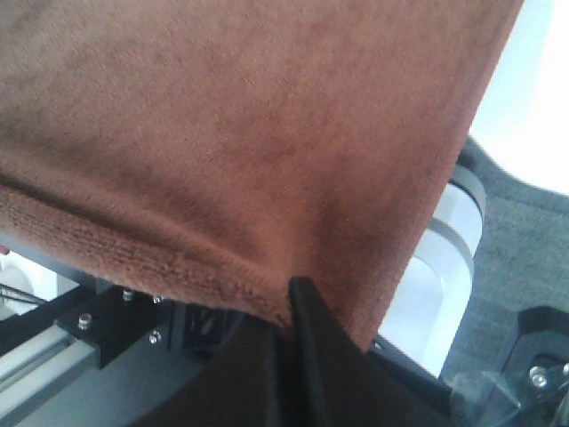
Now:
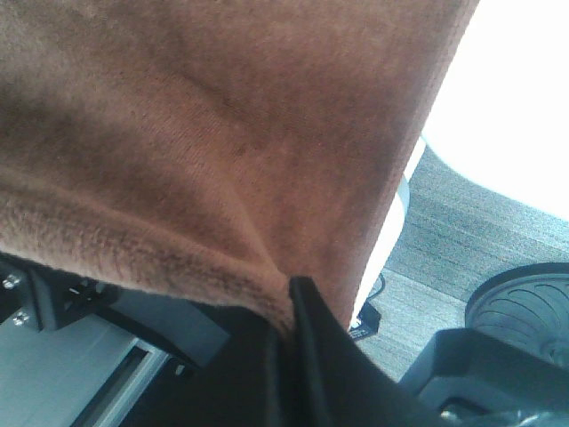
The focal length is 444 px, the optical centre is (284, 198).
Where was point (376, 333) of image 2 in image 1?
out of view
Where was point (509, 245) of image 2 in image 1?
out of view
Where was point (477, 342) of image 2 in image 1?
[554, 313]
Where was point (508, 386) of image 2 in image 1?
out of view
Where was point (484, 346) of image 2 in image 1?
[559, 315]
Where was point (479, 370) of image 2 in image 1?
[558, 328]
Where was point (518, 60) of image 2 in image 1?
[551, 90]
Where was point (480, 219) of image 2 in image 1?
hidden
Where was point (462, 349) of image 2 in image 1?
[542, 317]
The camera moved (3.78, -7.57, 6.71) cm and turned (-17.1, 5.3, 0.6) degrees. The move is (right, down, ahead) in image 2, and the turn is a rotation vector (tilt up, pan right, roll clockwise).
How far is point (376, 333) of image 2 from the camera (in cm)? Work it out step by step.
Same point in image 1: out of view, so can't triangulate
Depth by eye: about 121.3 cm
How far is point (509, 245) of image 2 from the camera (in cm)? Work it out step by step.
Same point in image 1: out of view, so can't triangulate
Depth by eye: about 96.0 cm
